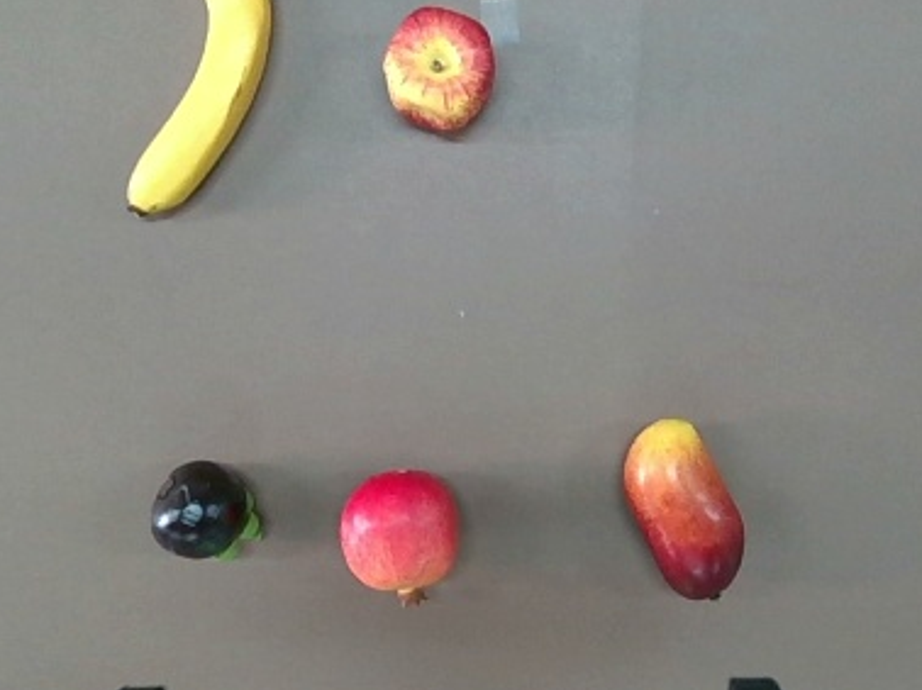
- What would you say the width of the red apple located at (440,62) is?
Options: 34 mm | 66 mm | 17 mm
- 66 mm
- Depth reading at the banana?
Options: 1242 mm | 2610 mm | 591 mm
- 591 mm
